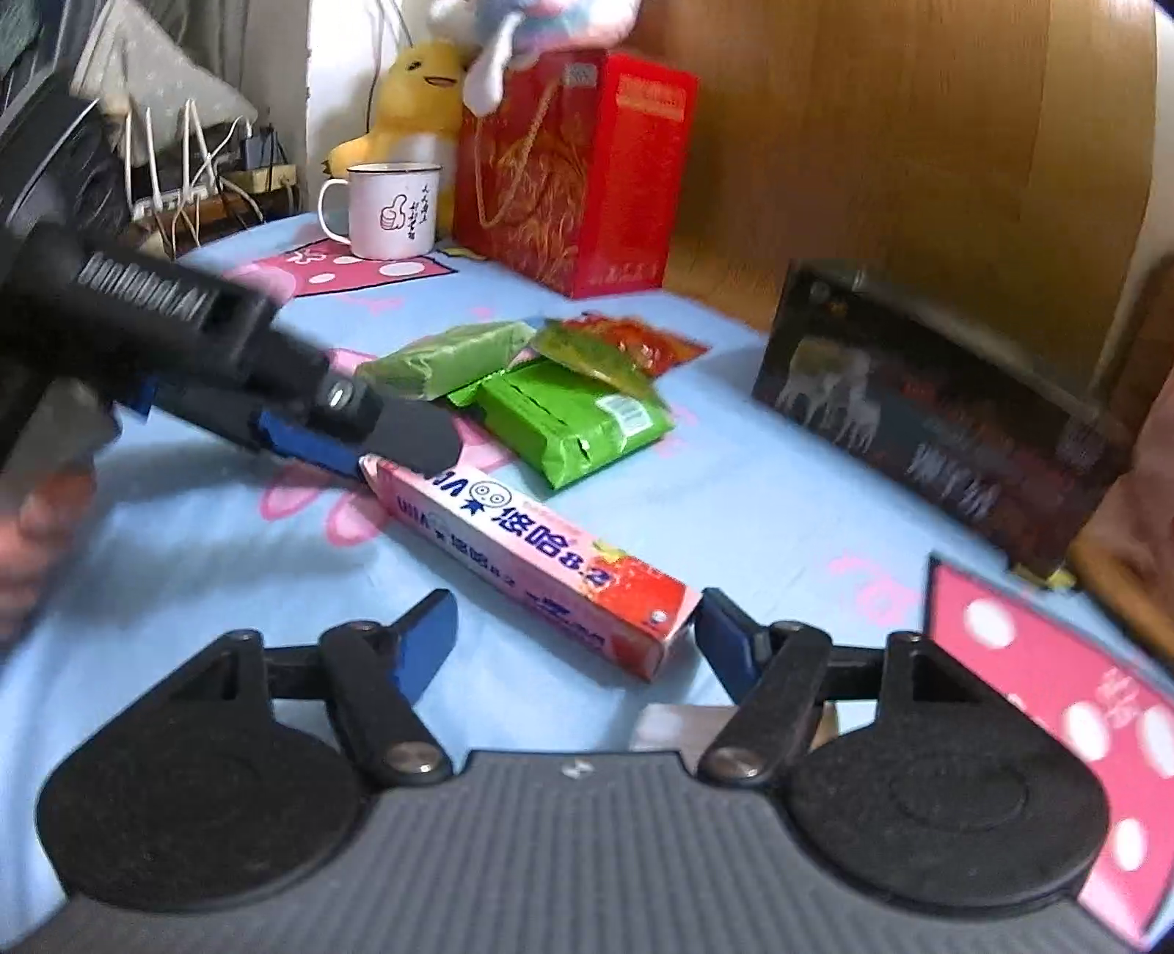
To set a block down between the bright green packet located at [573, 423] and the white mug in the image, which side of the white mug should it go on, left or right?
right
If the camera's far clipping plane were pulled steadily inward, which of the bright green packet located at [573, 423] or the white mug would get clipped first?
the white mug
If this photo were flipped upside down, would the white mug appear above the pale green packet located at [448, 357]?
no
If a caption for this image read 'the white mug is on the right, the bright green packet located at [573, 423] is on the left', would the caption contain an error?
yes
